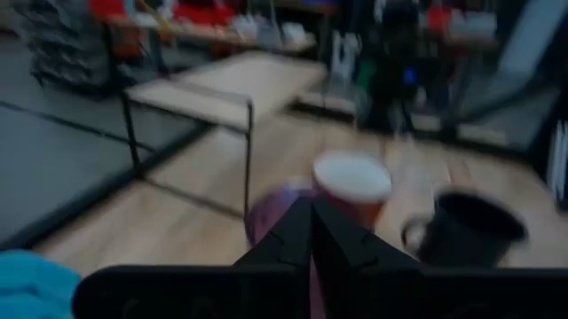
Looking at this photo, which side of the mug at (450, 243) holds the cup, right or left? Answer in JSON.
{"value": "left"}

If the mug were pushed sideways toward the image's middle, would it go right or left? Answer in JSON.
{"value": "left"}

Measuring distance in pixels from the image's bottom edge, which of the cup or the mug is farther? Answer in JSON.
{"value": "the cup"}

